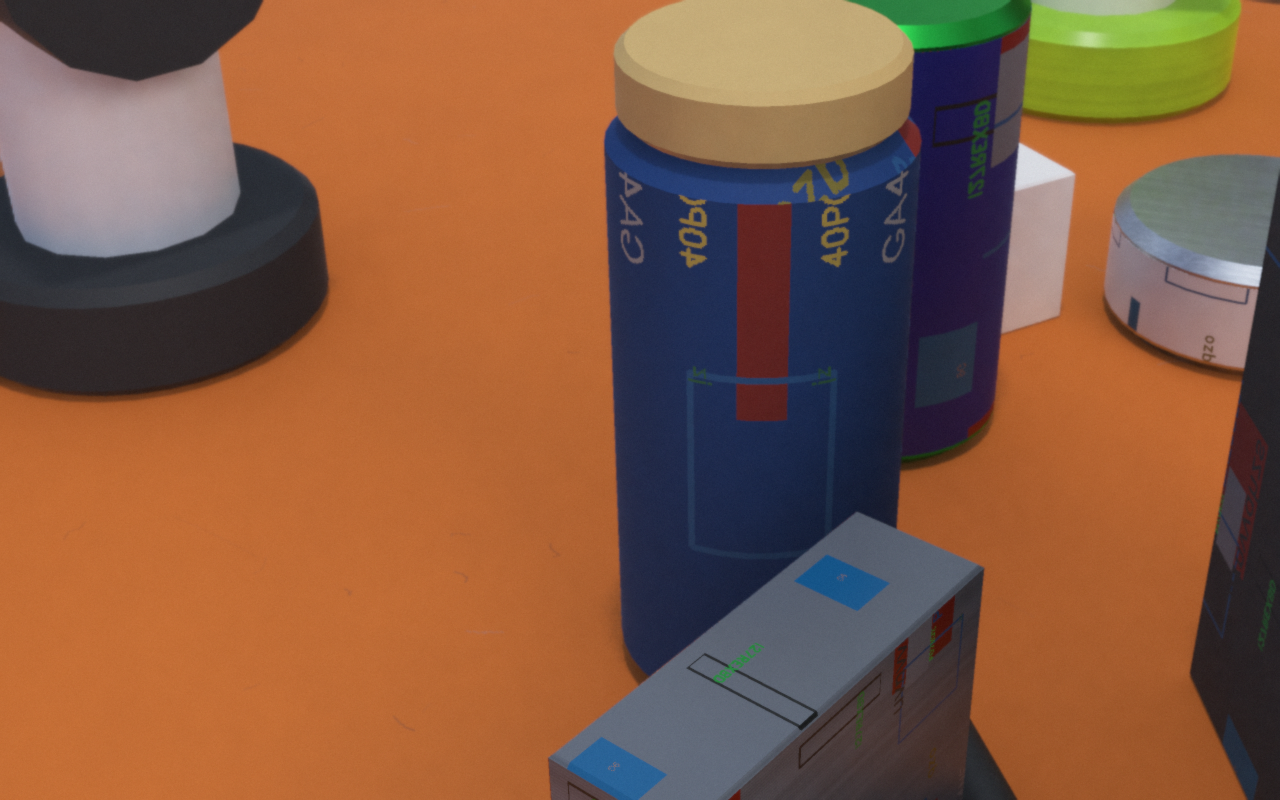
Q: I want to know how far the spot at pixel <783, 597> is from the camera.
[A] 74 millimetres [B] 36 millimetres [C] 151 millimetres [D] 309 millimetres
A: [D]
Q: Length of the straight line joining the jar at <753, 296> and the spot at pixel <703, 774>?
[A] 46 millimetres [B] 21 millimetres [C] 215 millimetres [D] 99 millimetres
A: [D]
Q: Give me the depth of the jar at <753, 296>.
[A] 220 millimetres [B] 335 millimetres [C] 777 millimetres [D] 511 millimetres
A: [B]
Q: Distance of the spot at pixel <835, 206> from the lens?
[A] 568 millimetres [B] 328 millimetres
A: [B]
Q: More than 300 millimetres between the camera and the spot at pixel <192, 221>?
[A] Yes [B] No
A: [A]
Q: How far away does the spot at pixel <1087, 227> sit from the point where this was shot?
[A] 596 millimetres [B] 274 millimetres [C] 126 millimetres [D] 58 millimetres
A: [A]
